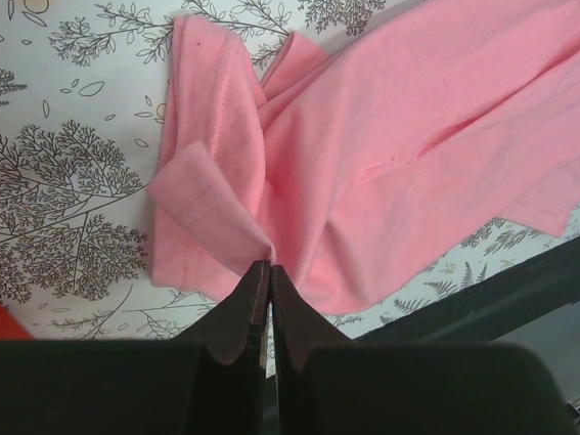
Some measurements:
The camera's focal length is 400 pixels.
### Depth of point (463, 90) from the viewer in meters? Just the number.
0.233

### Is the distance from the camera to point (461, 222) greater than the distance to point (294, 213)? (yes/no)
yes

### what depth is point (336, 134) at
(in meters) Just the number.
0.198

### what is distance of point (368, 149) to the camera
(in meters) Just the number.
0.223

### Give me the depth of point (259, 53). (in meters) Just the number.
0.188

